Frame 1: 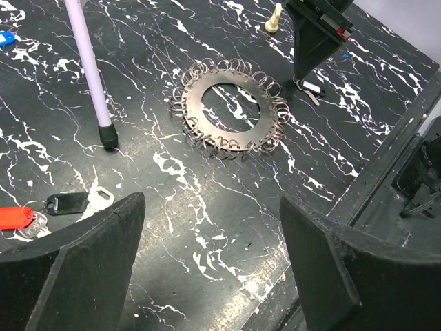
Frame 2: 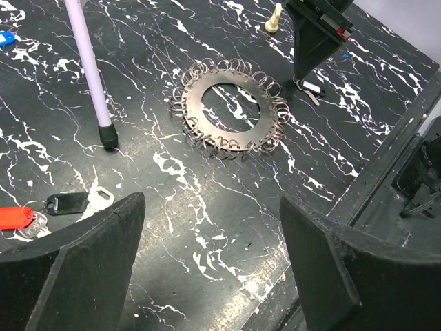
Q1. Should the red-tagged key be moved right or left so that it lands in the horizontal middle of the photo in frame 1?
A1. right

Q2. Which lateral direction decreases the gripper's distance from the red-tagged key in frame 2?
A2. left

